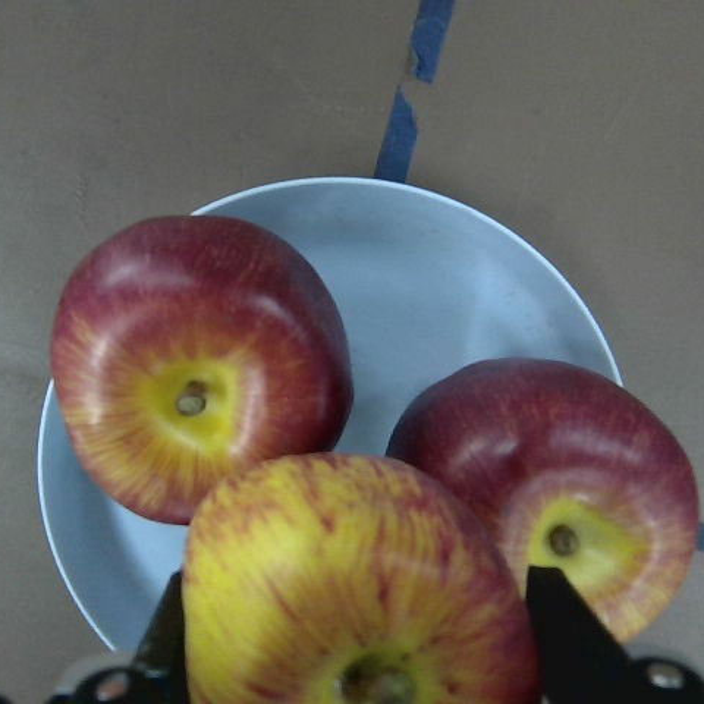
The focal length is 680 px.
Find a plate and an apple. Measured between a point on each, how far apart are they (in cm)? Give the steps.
Plate: pixel (439, 292), depth ~ 21.0 cm
Apple: pixel (201, 355), depth ~ 15.0 cm
Gap in the image plane ~ 6.6 cm
Depth gap = 21.0 - 15.0 = 6.0 cm
Total distance = sqrt(gap in the image plane**2 + depth gap**2) = sqrt(6.6**2 + 6.0**2) = 8.9 cm
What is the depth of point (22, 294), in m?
0.217
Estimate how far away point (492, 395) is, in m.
0.170
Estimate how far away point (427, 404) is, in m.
0.182
